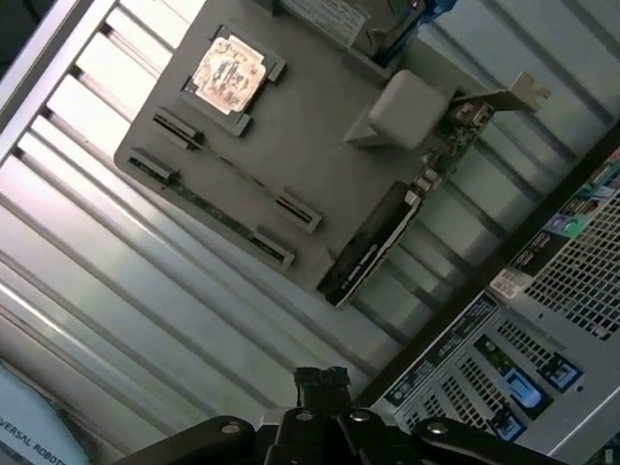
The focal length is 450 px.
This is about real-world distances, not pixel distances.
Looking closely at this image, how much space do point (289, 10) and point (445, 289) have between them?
0.247m

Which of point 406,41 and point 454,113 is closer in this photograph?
point 406,41

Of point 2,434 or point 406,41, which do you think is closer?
point 406,41

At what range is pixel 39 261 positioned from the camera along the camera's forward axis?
1.190 feet

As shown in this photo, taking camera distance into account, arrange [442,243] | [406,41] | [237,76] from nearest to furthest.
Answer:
1. [406,41]
2. [237,76]
3. [442,243]

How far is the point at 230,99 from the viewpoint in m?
0.325

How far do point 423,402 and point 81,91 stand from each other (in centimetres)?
36.0

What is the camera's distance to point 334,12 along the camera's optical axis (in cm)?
26.4

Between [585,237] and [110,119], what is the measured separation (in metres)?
0.354

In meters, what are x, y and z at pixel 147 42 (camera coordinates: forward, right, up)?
(0.337, -0.123, 0.144)

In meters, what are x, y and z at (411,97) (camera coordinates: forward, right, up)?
(0.210, 0.047, 0.062)

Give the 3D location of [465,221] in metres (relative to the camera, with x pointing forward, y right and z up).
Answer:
(0.369, 0.126, 0.009)

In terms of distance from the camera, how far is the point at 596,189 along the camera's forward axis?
1.087ft

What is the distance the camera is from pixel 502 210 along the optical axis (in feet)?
1.207

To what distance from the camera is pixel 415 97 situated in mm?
210

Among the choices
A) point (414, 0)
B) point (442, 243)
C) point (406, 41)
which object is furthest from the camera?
point (442, 243)

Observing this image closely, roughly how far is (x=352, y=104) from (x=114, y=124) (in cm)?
18.5

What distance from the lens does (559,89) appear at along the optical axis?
353 mm

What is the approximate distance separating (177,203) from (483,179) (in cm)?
24.3

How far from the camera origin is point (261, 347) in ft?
1.251

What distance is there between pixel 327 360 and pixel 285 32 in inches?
10.38

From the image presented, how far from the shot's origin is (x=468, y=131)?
11.31 inches

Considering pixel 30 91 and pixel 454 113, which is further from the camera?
pixel 30 91
